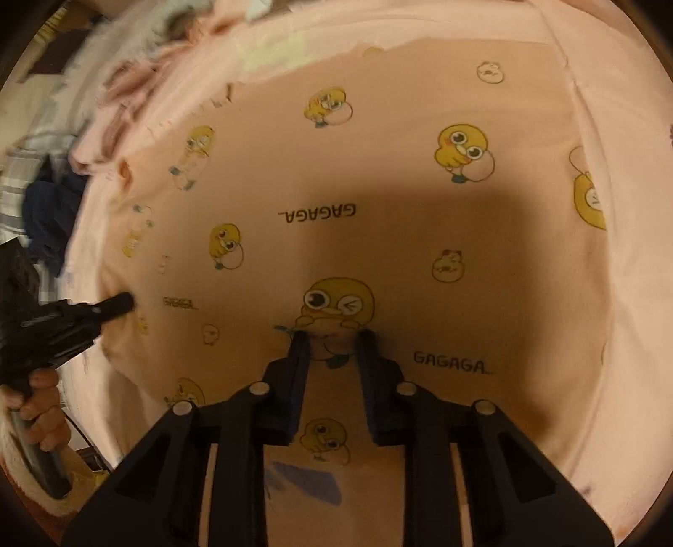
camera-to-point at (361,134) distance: 11.3 cm
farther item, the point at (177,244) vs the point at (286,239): the point at (177,244)
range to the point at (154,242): 16.5 cm
